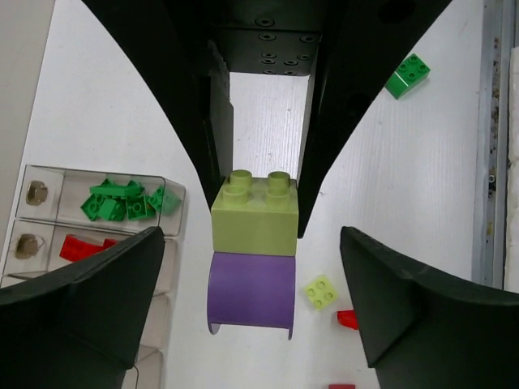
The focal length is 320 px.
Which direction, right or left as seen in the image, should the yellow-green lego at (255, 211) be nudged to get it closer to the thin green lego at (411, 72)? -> right
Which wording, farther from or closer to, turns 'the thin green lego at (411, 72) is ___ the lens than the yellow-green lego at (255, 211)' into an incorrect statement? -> closer to
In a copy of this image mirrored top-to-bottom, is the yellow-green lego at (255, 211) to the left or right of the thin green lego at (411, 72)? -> left
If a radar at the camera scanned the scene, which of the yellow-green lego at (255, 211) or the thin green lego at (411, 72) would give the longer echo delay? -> the thin green lego
